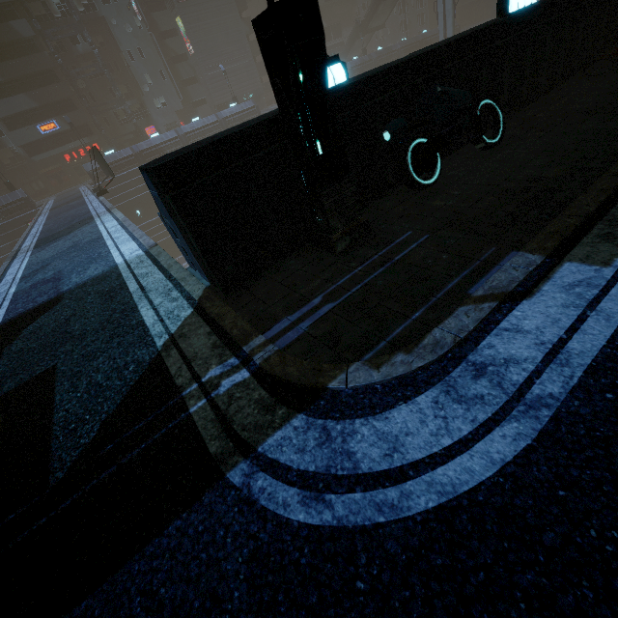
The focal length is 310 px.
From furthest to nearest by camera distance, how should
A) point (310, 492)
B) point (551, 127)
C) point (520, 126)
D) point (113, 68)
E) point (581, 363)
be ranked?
point (113, 68) → point (520, 126) → point (551, 127) → point (581, 363) → point (310, 492)

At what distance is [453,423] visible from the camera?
231cm

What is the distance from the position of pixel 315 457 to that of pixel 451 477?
97cm

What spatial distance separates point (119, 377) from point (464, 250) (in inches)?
189

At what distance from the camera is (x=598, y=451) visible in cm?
192

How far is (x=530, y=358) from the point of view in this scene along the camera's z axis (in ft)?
8.32

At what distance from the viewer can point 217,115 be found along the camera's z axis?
4191 centimetres

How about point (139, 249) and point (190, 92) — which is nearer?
point (139, 249)

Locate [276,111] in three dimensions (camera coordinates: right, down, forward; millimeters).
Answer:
(-525, -3208, 5020)

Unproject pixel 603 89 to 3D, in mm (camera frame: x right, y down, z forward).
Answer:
(6988, -5221, 7344)

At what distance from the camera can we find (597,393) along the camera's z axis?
2178mm

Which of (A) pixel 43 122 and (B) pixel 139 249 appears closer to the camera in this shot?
(B) pixel 139 249

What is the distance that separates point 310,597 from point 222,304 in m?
3.65

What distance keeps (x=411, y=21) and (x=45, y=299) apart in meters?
96.1

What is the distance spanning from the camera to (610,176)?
14.0 ft

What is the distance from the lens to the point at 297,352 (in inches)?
134

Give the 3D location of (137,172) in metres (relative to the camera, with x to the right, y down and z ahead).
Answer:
(-21.08, -16.80, 38.00)

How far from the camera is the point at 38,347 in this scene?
18.2 ft

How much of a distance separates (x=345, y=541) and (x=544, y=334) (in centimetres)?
231

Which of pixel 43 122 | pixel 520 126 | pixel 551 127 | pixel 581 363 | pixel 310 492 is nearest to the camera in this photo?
pixel 310 492

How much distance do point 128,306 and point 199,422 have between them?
3695mm

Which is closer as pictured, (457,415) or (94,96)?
(457,415)

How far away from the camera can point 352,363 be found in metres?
3.03
